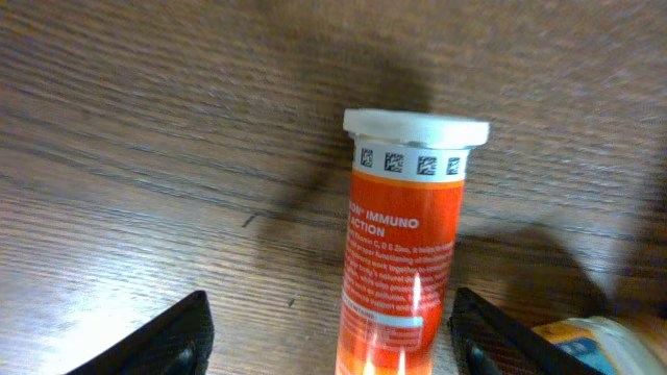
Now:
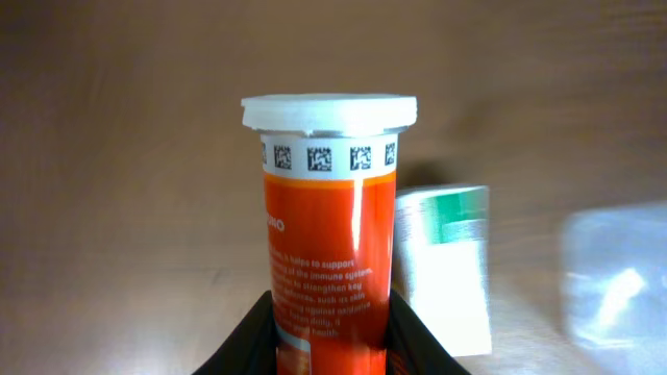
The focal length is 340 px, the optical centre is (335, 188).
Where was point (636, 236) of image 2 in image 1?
out of view
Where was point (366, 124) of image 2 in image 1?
moved
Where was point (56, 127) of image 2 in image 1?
out of view
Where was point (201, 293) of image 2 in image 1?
[220, 230]
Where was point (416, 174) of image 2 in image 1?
out of view
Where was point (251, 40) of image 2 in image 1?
out of view
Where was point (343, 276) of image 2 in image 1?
moved
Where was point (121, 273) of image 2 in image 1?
[50, 135]
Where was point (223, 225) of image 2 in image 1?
[311, 86]
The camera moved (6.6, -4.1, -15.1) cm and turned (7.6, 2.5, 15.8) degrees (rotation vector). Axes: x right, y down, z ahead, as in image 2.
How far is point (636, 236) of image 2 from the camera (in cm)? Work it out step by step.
In image 1: out of view, so can't triangulate
Depth ~ 27.1 cm
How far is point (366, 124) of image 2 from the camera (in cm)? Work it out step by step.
In image 1: it moved, so can't triangulate
Depth ~ 6.2 cm
